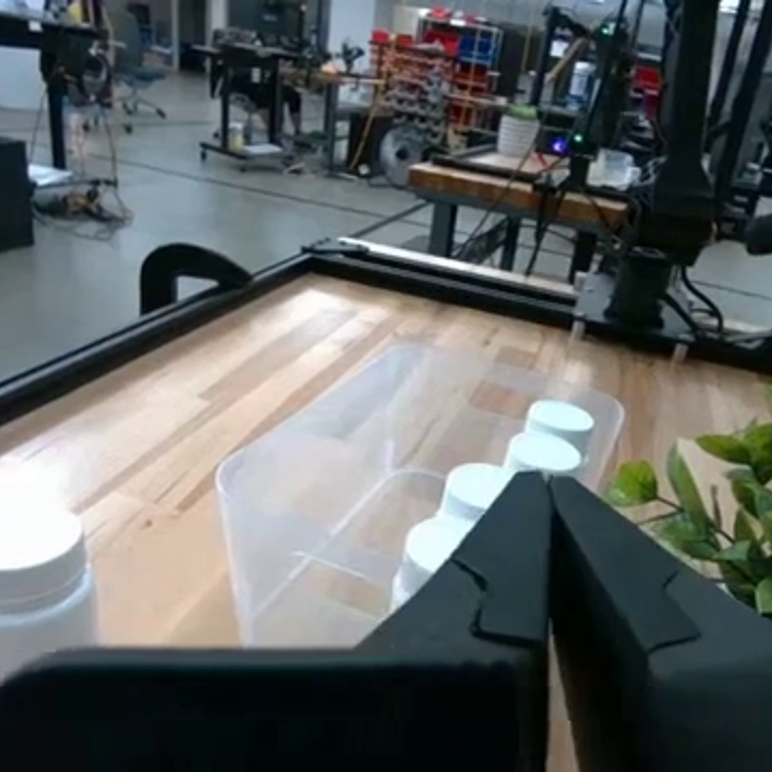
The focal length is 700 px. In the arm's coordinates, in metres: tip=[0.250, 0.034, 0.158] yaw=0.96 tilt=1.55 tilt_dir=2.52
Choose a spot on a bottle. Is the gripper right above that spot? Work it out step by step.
Bottle: pixel (28, 618)
Spot straight below the gripper: below the picture
Gap right in the picture: about -0.145 m
Gap up in the picture: about 0.089 m
Picture right, in the arm's axes = (cos(yaw), sin(yaw)) = (cos(0.96), sin(0.96)) = (0.574, 0.819)
Picture up, in the arm's axes = (-sin(yaw), cos(yaw)) = (-0.819, 0.574)
Move = gap right * picture right + gap up * picture up = -0.145 * (0.574, 0.819) + 0.089 * (-0.819, 0.574) = (-0.156, -0.068) m
Target = tip + move = (0.250, 0.034) + (-0.156, -0.068) = (0.094, -0.034) m
Length of the move = sqrt((-0.156)^2 + (-0.068)^2) = 0.170 m
Lined up (within 0.02 m)? 0.170 >= 0.02, so no
